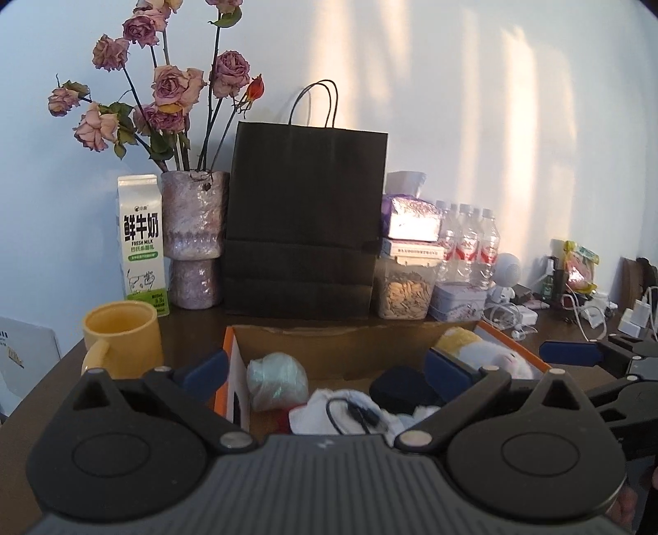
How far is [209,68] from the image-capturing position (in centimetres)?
49.0

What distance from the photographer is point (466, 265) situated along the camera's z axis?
0.63 meters

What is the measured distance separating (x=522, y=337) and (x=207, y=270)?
0.60 metres

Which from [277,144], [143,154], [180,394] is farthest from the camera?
[143,154]

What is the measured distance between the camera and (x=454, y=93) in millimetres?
569

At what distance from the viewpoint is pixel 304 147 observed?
1.549 ft

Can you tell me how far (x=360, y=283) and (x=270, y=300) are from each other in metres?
0.16

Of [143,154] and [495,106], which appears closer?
[143,154]

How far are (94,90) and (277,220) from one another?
56.3cm

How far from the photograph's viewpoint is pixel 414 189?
496 mm

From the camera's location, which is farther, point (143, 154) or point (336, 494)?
point (143, 154)

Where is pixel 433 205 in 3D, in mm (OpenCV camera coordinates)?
(182, -118, 496)

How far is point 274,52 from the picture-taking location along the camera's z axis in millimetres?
501

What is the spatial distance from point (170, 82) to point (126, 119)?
141 millimetres

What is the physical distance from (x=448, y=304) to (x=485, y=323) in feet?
0.56

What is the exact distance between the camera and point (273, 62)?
1.667 ft

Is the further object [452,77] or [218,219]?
[452,77]

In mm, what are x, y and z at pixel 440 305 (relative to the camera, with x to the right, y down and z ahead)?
(218, 60, 563)

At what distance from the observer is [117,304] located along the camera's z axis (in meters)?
0.32

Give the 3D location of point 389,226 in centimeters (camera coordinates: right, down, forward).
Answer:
(10.1, -7.9, 49.0)

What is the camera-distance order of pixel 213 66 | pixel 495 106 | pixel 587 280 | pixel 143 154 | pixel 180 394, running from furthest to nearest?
pixel 587 280 > pixel 495 106 > pixel 143 154 > pixel 213 66 > pixel 180 394

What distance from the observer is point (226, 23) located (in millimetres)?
273

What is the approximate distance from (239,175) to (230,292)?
19.8cm
